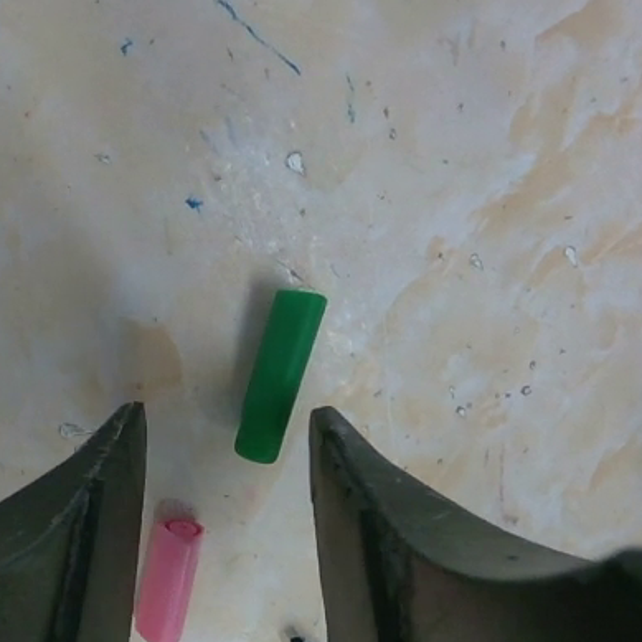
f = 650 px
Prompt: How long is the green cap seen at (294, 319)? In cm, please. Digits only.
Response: 4.2

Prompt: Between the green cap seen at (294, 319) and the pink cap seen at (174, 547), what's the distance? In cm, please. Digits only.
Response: 6.4

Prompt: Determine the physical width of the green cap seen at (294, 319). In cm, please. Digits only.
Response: 1.2

